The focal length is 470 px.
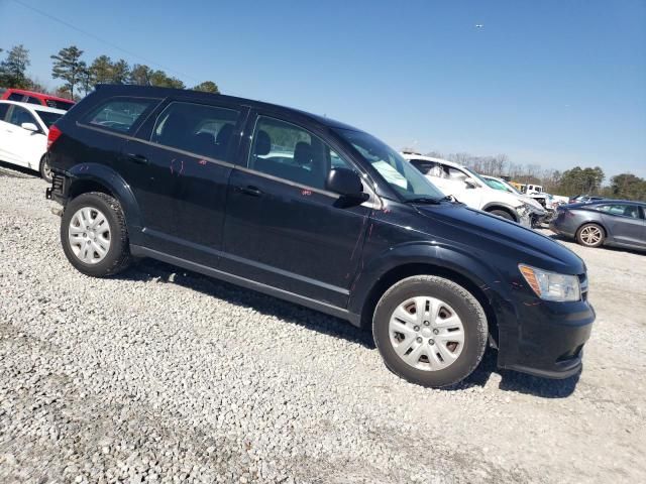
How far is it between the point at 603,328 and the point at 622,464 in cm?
297

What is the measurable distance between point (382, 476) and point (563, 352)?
5.47 feet

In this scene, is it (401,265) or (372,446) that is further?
(401,265)

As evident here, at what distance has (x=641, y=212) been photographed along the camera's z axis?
44.0 feet

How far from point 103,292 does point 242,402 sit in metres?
2.12

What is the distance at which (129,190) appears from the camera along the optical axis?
14.4ft

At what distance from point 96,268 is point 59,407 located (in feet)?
7.19

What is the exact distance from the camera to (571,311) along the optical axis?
332 centimetres

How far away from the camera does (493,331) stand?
3.47m

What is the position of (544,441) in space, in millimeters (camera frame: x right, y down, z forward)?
(1423, 1280, 3047)

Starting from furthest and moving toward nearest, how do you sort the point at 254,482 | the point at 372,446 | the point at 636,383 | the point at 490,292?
the point at 636,383 > the point at 490,292 > the point at 372,446 > the point at 254,482

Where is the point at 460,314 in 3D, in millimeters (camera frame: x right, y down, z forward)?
(966, 506, 3326)

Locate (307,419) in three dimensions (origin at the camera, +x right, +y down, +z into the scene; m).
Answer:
(-0.10, 1.08, 2.89)

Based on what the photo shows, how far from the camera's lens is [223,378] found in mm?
3189

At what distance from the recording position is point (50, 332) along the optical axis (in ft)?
11.3

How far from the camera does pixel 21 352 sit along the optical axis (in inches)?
122

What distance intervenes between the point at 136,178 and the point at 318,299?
2.07 meters

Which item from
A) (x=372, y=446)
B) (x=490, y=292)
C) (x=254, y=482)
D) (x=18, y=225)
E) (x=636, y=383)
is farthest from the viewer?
(x=18, y=225)

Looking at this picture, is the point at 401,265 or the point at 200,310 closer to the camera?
the point at 401,265

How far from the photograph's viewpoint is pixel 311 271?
3.78m

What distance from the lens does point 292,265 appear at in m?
3.83

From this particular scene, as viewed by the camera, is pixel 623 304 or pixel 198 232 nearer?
pixel 198 232

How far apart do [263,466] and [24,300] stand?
8.88ft
